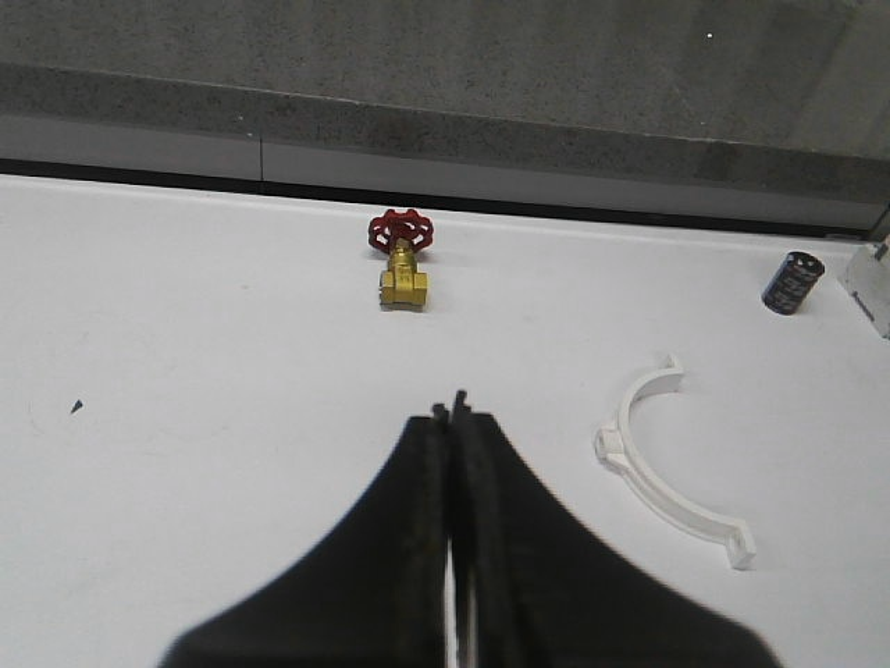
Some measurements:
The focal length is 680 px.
Q1. how long the black cylinder in real life
A) 0.243 metres
B) 0.114 metres
C) 0.518 metres
D) 0.053 metres
A1. D)

Q2. Tell me the width of the black cylinder in the real world.
A) 0.148 metres
B) 0.087 metres
C) 0.030 metres
D) 0.051 metres
A2. C)

Q3. Say the depth of the black cylinder.
A) 0.554 metres
B) 1.025 metres
A3. A)

